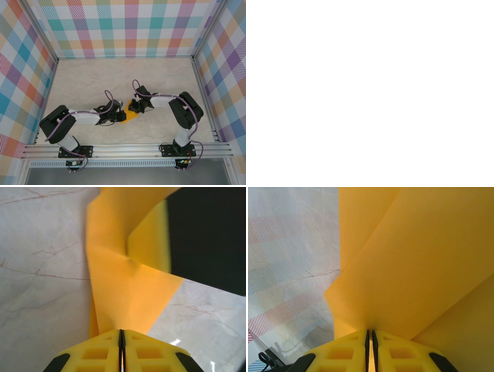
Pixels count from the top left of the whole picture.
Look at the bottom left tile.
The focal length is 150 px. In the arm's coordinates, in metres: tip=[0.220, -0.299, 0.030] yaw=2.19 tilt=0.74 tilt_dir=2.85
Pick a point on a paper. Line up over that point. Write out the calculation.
Paper: pixel (127, 287)
Going straight down, the gripper lands at: (110, 331)
Gap right in the picture ≈ 0.013 m
Gap up in the picture ≈ 0.030 m
Picture right, in the arm's axes = (cos(yaw), sin(yaw)) = (cos(2.19), sin(2.19)) = (-0.580, 0.814)
Picture up, in the arm's axes = (-sin(yaw), cos(yaw)) = (-0.814, -0.580)
Move = gap right × picture right + gap up × picture up = 0.013 × (-0.580, 0.814) + 0.030 × (-0.814, -0.580) = (-0.032, -0.007) m
New position = tip + move = (0.220, -0.299) + (-0.032, -0.007) = (0.188, -0.306) m
Length of the move = √((-0.032)² + (-0.007)²) = 0.033 m
Lined up before moving (within 0.02 m)? 0.033 ≥ 0.02, so no
